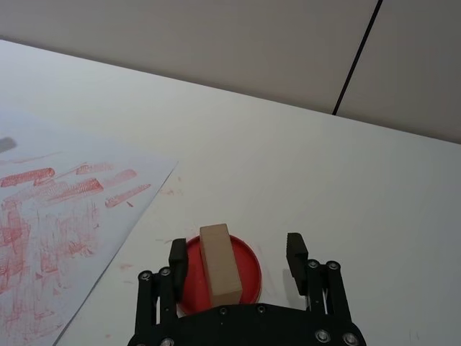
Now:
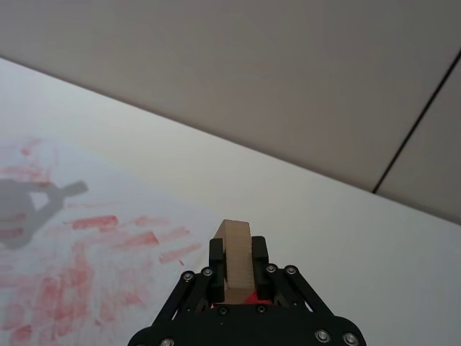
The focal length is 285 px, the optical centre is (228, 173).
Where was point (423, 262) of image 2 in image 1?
[381, 173]
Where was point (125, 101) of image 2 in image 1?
[55, 50]
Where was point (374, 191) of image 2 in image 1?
[333, 113]
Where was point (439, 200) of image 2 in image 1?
[395, 111]
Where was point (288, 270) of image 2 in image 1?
on the gripper
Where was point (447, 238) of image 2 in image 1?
[404, 148]
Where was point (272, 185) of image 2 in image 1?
[225, 118]
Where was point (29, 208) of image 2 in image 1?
out of view
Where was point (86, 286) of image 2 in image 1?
[22, 242]
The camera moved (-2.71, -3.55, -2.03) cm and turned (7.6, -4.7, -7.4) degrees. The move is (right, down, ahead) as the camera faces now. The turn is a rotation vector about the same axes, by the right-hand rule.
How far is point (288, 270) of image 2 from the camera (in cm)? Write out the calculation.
Same point in image 1: it moves with the camera, so can't triangulate
Depth by eye ≈ 14.4 cm
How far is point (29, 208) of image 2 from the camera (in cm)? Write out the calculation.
Same point in image 1: out of view, so can't triangulate
Depth by eye ≈ 30.1 cm
